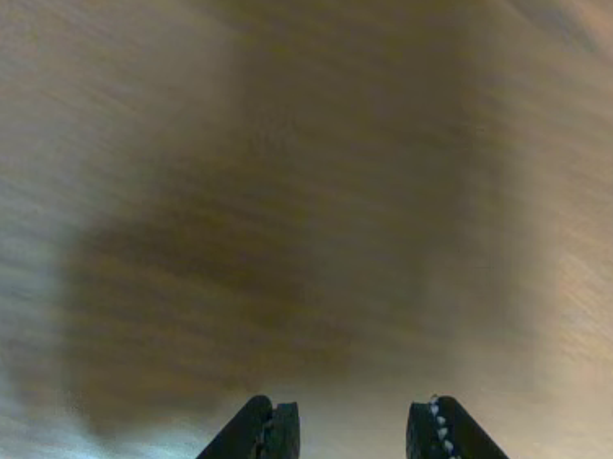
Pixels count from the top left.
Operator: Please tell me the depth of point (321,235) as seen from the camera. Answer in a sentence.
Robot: Point (321,235) sits about 4.4 inches away.
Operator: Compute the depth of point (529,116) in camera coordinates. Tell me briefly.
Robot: 4.8 inches from the camera.
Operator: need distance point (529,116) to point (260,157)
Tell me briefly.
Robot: approx 2.6 inches
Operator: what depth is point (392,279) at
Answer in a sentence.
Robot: Its depth is about 4.6 inches.
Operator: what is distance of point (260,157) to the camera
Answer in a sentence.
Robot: The camera is 4.3 inches from point (260,157).
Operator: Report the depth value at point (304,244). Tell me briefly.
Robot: 4.4 inches from the camera.
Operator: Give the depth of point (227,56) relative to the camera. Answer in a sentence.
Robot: Point (227,56) sits about 4.2 inches away.
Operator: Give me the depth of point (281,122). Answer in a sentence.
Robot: I'd say 4.3 inches.
